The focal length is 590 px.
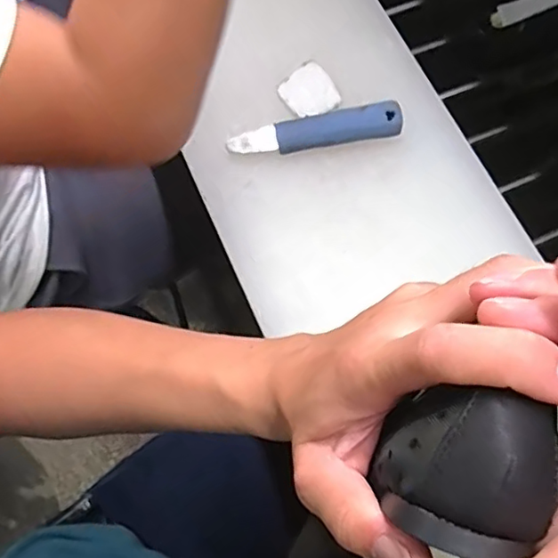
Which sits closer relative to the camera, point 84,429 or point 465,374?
point 465,374

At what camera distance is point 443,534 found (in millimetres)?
180

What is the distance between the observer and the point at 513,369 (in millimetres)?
177

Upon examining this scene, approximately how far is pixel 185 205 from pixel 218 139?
230mm

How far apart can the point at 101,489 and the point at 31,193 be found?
31.7 centimetres

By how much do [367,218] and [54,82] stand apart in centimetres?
26.4

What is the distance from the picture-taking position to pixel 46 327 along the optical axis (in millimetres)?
386

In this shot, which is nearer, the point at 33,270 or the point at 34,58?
the point at 34,58

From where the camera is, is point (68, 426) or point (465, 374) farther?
point (68, 426)

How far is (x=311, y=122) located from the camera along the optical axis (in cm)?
53.8

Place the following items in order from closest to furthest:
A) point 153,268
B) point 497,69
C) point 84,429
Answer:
1. point 84,429
2. point 497,69
3. point 153,268

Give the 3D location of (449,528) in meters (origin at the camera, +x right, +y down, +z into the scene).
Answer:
(0.054, 0.078, 0.179)

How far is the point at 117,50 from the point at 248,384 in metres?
0.208

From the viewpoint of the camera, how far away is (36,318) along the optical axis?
39.6 centimetres

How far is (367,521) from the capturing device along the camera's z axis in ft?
0.684

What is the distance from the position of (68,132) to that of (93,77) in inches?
1.63

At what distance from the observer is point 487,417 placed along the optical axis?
181 millimetres

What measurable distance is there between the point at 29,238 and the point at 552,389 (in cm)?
60.0

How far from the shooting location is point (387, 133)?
53.2 cm

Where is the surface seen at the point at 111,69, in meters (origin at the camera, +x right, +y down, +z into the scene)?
(-0.097, -0.123, 0.367)

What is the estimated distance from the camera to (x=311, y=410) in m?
0.254

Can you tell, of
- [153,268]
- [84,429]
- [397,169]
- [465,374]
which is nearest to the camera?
[465,374]

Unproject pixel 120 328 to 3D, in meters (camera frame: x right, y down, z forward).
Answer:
(-0.096, 0.031, 0.379)
